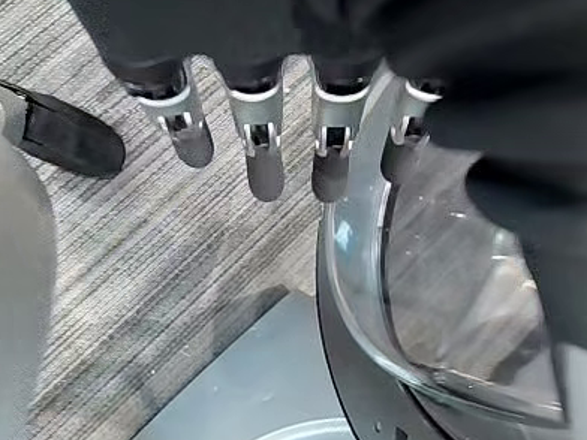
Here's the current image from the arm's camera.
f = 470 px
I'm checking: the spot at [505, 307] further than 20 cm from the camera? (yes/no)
yes
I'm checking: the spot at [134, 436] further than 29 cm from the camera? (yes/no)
yes
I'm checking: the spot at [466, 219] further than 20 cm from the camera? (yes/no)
yes
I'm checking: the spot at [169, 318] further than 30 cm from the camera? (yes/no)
yes
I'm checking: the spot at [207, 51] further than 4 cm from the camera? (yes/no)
yes
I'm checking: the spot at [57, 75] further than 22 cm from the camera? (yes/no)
yes
